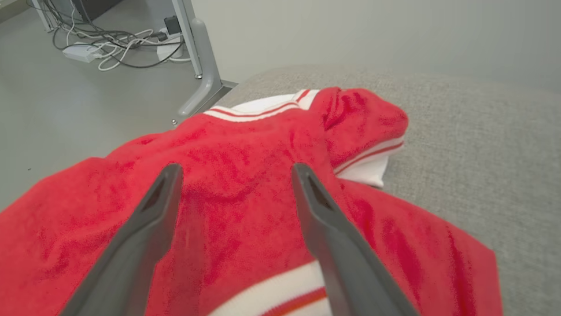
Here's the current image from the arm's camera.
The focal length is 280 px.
Note to self: check how much farther pixel column 550, row 60 is from the camera than pixel column 285, row 199. Roughly is fine.
Answer:
11 in
In this image, is pixel column 472, row 129 over 10 in away from the camera? Reply YES or NO.
Answer:
NO
Locate a metal leg and estimate the distance from the camera (inches).
Answer:
column 196, row 51, 28 in
